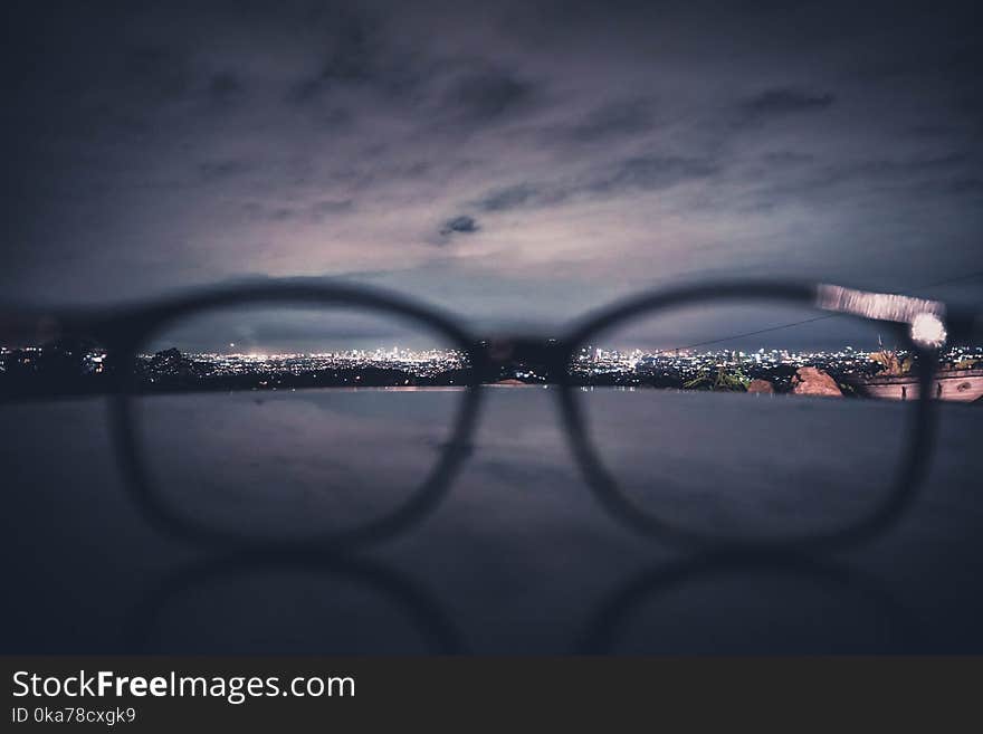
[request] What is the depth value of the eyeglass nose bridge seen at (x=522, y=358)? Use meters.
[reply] Around 0.103 m.
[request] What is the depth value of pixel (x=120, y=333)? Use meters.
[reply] Around 0.084 m.
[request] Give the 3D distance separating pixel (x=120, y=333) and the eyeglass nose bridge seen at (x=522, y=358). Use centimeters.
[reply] Around 6.2 cm.
